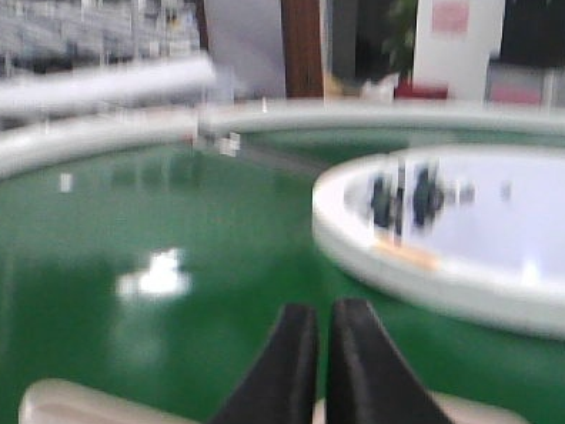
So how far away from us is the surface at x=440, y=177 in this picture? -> 110.4 centimeters
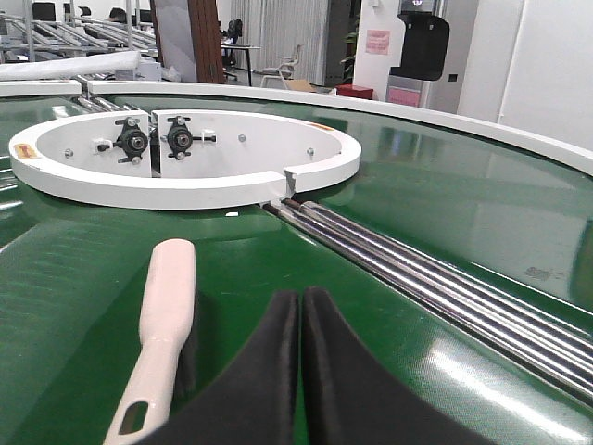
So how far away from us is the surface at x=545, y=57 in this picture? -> 306.9 centimeters
